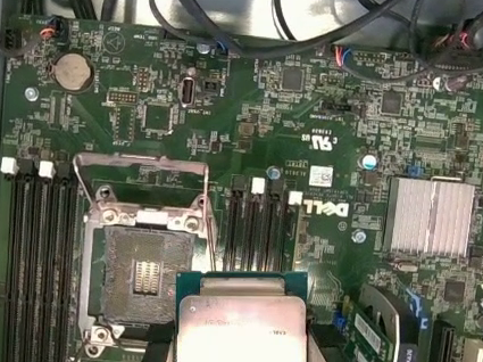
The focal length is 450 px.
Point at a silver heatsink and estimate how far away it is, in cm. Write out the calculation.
Position in the image: (431, 217)
Edge pixels: (387, 212), (471, 221)
Apparent size = sqrt((471 - 387)**2 + (221 - 212)**2) = 84 px
Real size ~ 4.7 cm
Distance = focal length * real size / apparent size = 450 * 4.7 / 84 = 25.2 cm
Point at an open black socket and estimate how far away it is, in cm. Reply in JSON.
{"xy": [138, 271], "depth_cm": 26.2}
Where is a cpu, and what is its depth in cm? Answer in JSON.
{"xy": [238, 356], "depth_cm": 14.4}
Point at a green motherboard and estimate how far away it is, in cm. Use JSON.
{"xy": [309, 140], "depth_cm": 26.0}
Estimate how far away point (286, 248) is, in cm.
26.3
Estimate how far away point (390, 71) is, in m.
0.257
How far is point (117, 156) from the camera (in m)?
0.258
